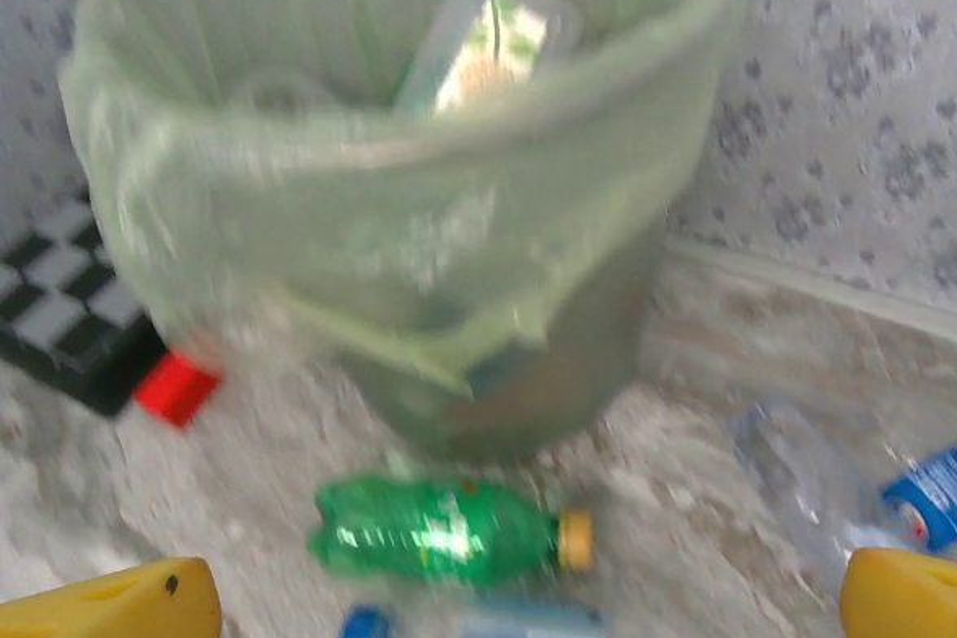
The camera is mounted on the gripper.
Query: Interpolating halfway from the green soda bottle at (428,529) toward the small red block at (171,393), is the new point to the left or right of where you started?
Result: left
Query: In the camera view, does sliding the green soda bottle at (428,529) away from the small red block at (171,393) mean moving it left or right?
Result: right
